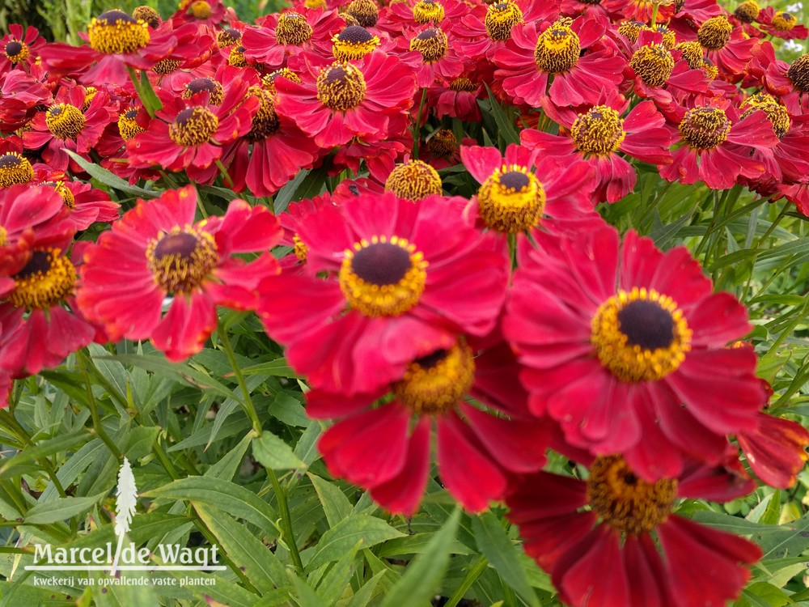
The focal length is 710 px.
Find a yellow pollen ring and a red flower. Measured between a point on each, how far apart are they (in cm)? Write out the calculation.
Yellow pollen ring: pixel (635, 353), depth ≈ 14.7 cm
Red flower: pixel (632, 350), depth ≈ 14.7 cm
Difference in the image plane ≈ 0.1 cm
Depth difference = 14.7 − 14.7 = 0.0 cm
Total distance = √(difference in the image plane² + depth difference²) = √(0.1² + 0.0²) = 0.1 cm
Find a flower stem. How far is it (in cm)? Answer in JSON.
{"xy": [95, 409], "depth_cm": 18.9}
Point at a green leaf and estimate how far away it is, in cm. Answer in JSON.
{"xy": [222, 499], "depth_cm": 20.2}
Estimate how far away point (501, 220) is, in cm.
18.9
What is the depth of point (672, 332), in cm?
14.7
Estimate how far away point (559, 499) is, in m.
0.15
